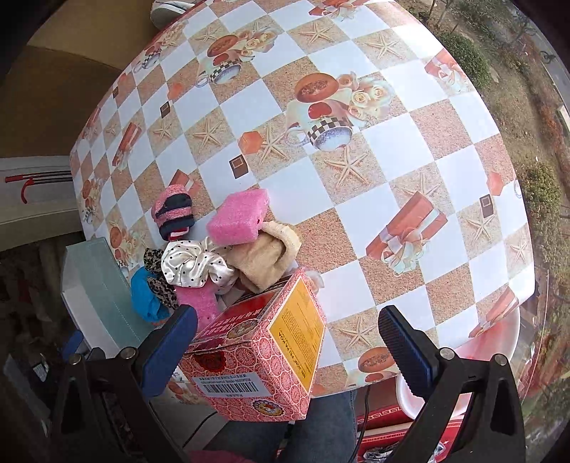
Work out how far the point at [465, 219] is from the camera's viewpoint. 193 mm from the camera.
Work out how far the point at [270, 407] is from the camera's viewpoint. 118 mm from the camera.
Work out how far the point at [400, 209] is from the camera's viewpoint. 215 mm from the camera.
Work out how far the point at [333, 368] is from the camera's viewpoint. 261 mm from the camera.
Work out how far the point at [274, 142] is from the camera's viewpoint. 234 mm from the camera.
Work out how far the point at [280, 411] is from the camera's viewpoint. 117 mm from the camera.
